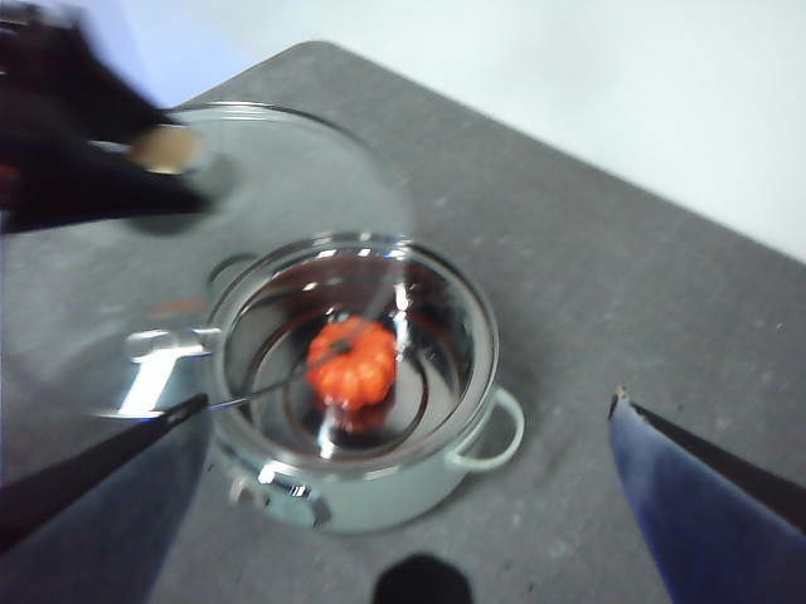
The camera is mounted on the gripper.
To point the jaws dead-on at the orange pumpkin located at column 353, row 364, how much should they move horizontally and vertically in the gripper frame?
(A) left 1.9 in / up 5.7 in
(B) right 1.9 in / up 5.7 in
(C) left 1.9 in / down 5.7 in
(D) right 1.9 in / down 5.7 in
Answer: (C)
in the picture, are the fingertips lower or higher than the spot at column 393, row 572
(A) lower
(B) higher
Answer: (B)
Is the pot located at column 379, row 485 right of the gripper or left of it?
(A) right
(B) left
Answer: (B)
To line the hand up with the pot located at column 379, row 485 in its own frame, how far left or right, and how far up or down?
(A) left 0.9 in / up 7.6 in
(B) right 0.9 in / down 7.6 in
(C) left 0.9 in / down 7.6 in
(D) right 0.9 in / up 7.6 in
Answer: (C)
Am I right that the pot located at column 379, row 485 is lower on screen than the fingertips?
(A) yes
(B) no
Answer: (A)
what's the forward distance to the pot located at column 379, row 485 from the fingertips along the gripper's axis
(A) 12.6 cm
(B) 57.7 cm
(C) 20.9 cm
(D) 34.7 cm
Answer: (C)
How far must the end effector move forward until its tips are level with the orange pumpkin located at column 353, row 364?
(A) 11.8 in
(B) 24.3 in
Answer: (A)
